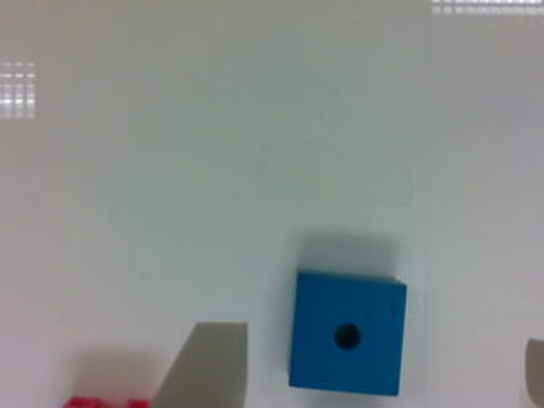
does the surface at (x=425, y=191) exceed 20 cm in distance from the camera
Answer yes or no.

Yes

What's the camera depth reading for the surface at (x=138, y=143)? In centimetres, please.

34.9 cm

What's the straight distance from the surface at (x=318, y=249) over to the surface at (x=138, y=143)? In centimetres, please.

14.0 cm

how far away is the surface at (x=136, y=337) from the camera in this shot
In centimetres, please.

35.3 cm

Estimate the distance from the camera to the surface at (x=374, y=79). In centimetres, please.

34.9 cm

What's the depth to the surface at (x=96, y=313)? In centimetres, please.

35.2 cm

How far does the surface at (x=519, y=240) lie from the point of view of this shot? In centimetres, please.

35.3 cm

